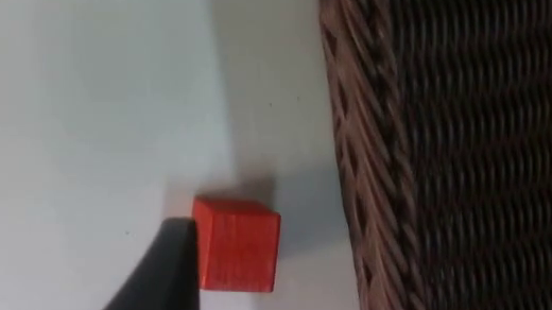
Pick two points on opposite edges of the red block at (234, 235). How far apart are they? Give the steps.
Actual span: about 3.4 cm
Edge pixels: (231, 290), (237, 201)
Apparent span = sqrt((237 - 231)^2 + (290 - 201)^2) = 89 px
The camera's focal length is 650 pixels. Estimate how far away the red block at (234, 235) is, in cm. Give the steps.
Depth = focal length * actual span / apparent span = 650 * 3.4 / 89 = 24.8 cm
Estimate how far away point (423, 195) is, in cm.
28.2
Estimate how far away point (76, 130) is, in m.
0.25
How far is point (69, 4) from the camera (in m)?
0.25
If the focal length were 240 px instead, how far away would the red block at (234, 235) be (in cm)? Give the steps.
Depth = focal length * actual span / apparent span = 240 * 3.4 / 89 = 9.2 cm
